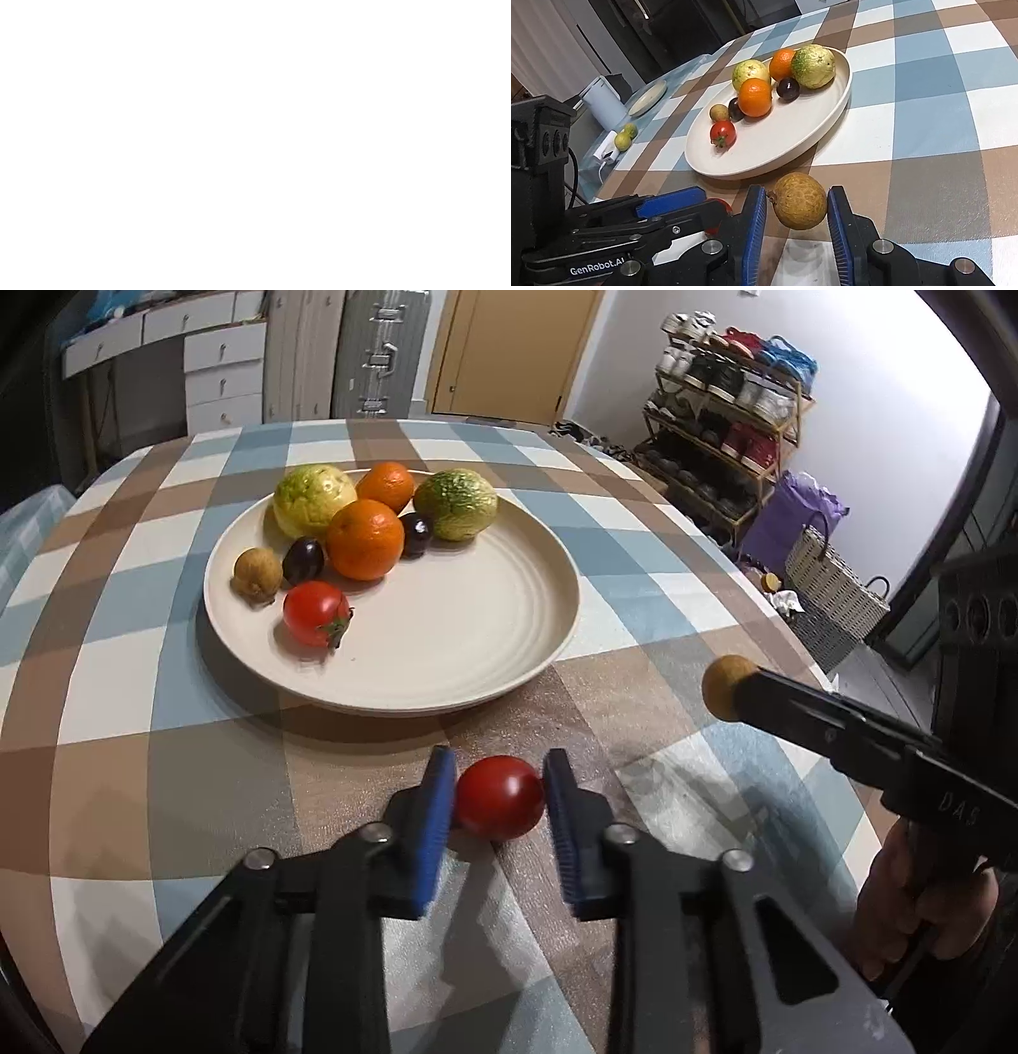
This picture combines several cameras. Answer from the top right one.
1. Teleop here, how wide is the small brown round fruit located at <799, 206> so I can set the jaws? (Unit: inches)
1.0
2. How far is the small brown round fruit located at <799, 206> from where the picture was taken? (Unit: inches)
4.6
